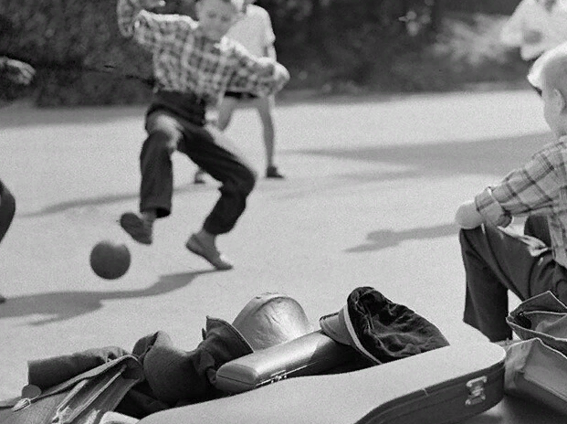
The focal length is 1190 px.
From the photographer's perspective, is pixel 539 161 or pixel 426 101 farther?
pixel 426 101

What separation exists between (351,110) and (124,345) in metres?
11.9

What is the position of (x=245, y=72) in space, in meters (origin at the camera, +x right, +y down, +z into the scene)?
(-0.22, -0.81, 6.93)

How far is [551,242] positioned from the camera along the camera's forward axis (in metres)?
4.34

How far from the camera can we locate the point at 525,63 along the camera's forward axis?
21.2m

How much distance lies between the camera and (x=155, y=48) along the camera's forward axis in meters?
6.82

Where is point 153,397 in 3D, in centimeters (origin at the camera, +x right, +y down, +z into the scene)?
(-39, 56, 360)

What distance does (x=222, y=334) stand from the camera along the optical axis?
3595 millimetres

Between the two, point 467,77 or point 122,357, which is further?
point 467,77

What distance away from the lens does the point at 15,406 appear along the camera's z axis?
3564mm

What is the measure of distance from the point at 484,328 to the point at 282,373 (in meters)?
1.34

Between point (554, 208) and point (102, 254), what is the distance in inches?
113

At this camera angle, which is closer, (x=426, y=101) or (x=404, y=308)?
(x=404, y=308)

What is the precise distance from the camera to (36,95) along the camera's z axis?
1865cm

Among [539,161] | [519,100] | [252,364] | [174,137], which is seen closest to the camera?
[252,364]

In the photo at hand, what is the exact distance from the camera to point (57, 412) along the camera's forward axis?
3.42 meters

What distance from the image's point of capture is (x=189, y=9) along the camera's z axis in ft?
62.6

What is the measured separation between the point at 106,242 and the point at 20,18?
537 inches

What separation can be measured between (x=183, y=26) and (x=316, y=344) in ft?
11.9

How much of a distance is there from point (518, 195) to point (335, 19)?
17900 mm

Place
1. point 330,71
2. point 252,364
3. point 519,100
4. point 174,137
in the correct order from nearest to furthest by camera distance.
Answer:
point 252,364
point 174,137
point 519,100
point 330,71

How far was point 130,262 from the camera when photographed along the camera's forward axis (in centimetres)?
643

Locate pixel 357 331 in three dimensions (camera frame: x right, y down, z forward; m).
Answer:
(0.22, 0.36, 3.58)
